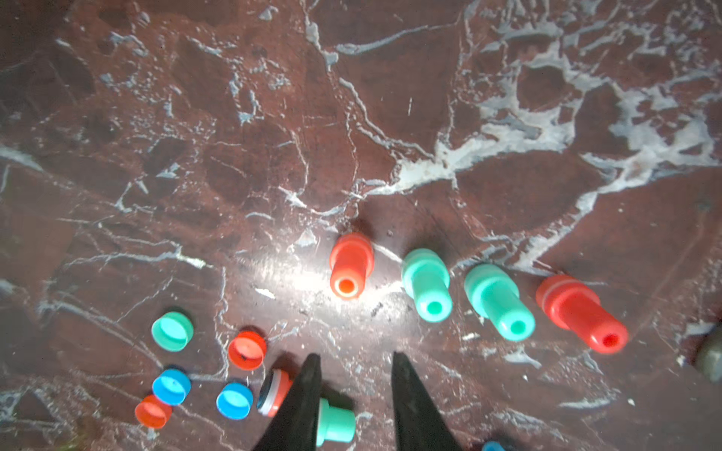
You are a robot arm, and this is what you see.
**An instruction says 'move ___ from the green cap at 171,331 to reach the red cap at 568,299' in the camera's view. Which word would make it wrong, left or right?**
left

**If the red cap at 568,299 is tapped gently on its right side as the camera sees it, so it shifts a bit, are the blue cap at 234,401 and the red cap at 568,299 further apart or closer together afterwards?**
closer together

**Where should a highlight box go to cover the blue cap at 234,401, right or left?**
left

